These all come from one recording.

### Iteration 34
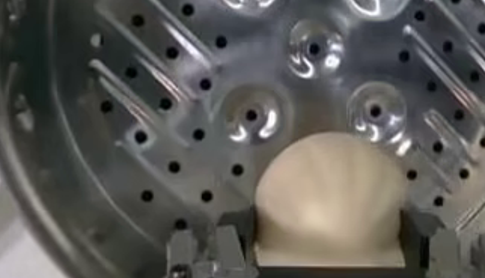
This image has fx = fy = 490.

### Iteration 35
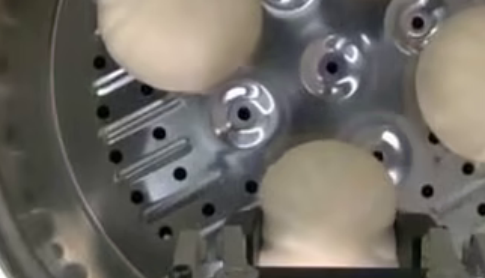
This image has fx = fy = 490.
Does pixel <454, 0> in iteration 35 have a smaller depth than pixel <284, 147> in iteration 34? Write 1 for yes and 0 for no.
1
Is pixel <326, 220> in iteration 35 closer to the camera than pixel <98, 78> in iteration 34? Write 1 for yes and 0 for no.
1
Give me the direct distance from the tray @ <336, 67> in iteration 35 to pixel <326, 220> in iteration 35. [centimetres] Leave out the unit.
7.8
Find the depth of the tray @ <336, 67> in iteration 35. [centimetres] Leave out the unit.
24.7
